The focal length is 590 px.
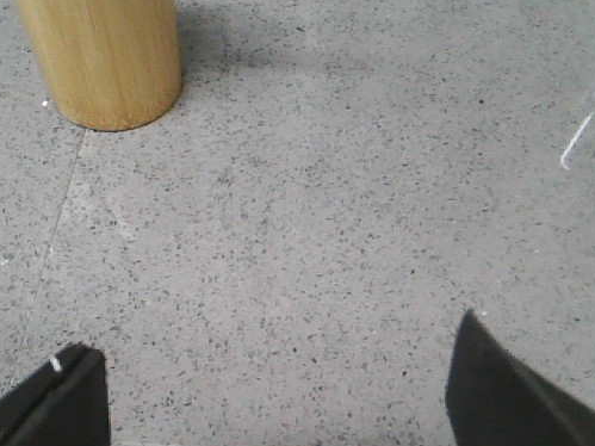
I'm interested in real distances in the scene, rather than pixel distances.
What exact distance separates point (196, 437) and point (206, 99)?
198 mm

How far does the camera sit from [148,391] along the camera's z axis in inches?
10.31

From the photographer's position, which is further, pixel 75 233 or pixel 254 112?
pixel 254 112

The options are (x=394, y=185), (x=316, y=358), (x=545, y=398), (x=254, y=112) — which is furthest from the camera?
(x=254, y=112)

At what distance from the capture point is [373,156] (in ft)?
1.125

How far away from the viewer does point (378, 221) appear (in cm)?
31.9

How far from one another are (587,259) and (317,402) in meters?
0.162

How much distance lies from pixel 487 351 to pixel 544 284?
221mm

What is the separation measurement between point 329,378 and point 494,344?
0.561ft

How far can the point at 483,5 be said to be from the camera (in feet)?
1.386

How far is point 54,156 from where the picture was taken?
0.326 m

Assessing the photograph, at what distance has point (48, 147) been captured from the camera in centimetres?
32.9

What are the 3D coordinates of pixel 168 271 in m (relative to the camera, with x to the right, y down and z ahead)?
(-0.065, 0.024, 0.294)

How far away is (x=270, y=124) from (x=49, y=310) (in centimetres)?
16.1

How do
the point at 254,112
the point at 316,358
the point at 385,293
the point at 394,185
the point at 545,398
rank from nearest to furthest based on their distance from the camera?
the point at 545,398
the point at 316,358
the point at 385,293
the point at 394,185
the point at 254,112

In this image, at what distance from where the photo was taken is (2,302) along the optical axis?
0.278 meters

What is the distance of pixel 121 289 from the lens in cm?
28.7

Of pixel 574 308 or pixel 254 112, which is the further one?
pixel 254 112

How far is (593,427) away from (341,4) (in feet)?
1.240

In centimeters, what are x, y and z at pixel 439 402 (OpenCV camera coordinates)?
(6.3, 8.1, 27.0)

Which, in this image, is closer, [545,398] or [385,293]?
[545,398]

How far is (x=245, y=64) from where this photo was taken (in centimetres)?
37.5

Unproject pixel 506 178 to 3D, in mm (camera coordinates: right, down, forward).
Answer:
(118, -25, 341)
